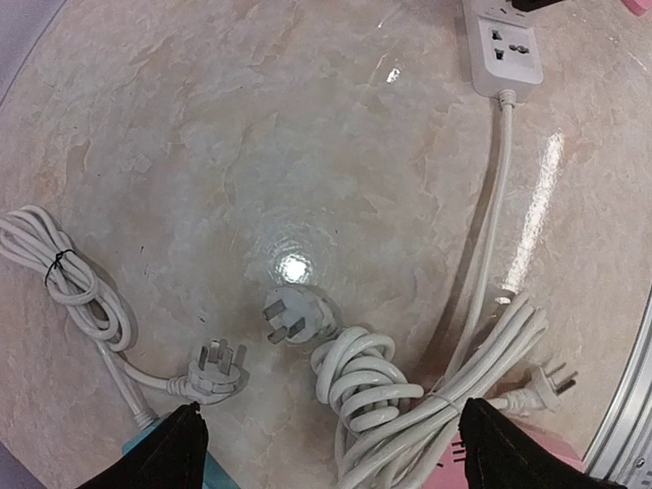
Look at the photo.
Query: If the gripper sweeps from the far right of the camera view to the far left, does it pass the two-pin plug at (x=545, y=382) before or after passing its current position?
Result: before
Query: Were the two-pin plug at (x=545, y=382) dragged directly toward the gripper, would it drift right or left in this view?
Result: left
